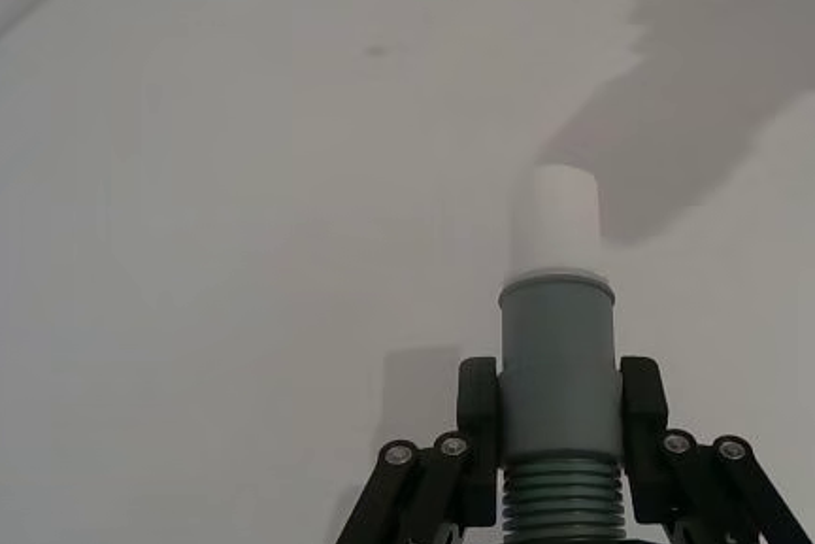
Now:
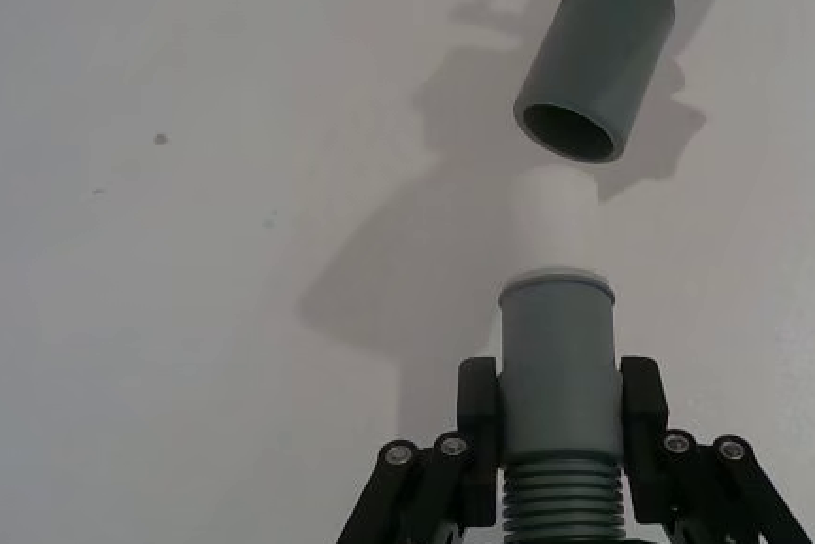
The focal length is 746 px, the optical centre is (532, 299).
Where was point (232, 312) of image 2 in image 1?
[493, 223]
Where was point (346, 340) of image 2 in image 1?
hidden
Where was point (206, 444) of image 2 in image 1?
[442, 327]
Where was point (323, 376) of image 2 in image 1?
hidden
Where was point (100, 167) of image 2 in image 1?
[414, 72]
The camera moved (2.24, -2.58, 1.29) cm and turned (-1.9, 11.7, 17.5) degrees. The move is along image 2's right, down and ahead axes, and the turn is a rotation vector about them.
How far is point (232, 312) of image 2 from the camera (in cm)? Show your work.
Same point in image 1: (493, 223)
Lens distortion: small
Without the rotation = (493, 223) rotated by (1.9, -11.7, -17.5) degrees = (312, 235)
Parallax in x = 312 - 232 = 80 px
Pixels from centre = 312 - 532 = -220 px
Depth = (focal length * move right - pixels from centre * move ahead) / parallax = (746 * 2.24 - (-220) * 1.29) / 80 = (1671.04 - (-283.8)) / 80 = 1954.84 / 80 = 24.4 cm
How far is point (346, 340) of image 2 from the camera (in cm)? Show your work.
Same point in image 1: hidden, so can't triangulate
Estimated depth ~ 24.0 cm
